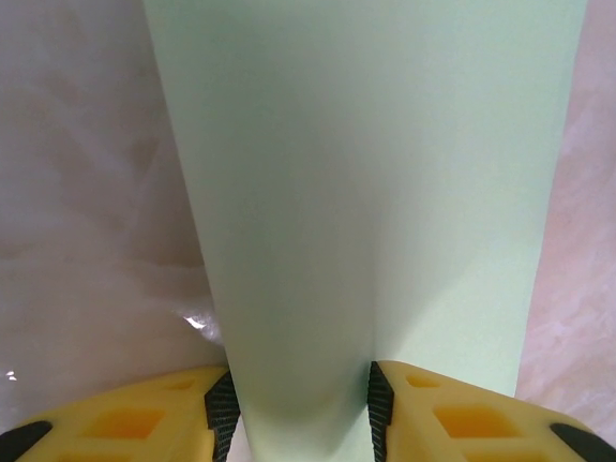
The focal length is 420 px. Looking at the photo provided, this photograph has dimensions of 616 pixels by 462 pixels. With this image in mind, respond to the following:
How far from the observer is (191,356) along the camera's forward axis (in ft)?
0.276

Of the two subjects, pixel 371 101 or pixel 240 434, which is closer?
pixel 371 101

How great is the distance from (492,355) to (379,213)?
2.82 inches

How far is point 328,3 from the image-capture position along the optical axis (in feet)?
0.221

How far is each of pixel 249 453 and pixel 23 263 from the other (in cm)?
7.0

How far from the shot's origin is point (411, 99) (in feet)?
0.266

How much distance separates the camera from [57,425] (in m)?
0.062

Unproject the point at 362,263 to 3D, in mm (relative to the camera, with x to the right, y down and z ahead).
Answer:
(12, 7, 91)

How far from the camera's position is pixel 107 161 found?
0.063 m

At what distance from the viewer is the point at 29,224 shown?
0.204ft

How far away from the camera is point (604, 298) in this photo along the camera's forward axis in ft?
0.490

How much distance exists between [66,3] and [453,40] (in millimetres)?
66

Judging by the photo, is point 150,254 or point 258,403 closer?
point 150,254

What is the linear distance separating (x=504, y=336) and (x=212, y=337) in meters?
0.091

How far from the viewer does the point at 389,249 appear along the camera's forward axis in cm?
9.3

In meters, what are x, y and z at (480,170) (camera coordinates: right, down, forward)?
(0.039, -0.014, 0.097)

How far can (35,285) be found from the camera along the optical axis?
0.066 meters

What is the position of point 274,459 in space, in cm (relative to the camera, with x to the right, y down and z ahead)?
(-0.8, 5.7, 10.4)

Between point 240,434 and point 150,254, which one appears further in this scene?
point 240,434

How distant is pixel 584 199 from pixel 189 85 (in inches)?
4.46
